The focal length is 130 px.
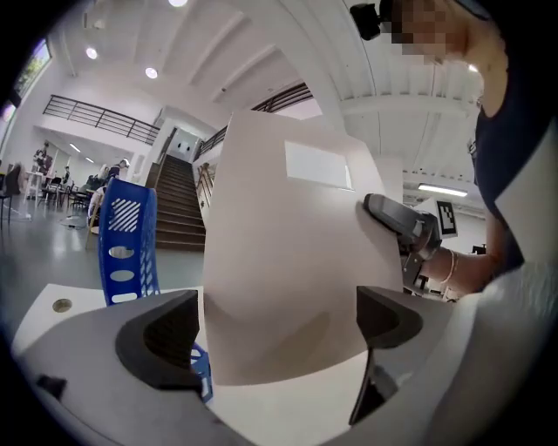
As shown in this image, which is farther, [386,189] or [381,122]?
[386,189]

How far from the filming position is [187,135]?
5753 mm

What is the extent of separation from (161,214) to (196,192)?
65.15 inches

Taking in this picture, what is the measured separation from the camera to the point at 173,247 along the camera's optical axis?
1960 millimetres

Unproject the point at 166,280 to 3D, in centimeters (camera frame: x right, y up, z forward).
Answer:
(-142.2, -70.6, 126.8)

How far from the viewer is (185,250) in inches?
84.17

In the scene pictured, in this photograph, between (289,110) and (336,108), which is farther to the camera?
(289,110)

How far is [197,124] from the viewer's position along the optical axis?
508.0 cm

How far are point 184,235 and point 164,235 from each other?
1.300ft

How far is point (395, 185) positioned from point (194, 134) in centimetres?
907.1

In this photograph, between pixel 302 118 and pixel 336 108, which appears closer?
pixel 336 108

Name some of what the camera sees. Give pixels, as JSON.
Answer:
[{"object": "blue file holder", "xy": [126, 245]}]

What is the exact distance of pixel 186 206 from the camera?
2930 millimetres

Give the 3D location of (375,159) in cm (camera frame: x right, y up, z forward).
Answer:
(192.0, 129.1, 214.5)

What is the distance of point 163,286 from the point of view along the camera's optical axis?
1206mm

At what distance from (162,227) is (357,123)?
12.783ft

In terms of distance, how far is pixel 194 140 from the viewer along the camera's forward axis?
619.2 cm

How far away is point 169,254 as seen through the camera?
5.737ft
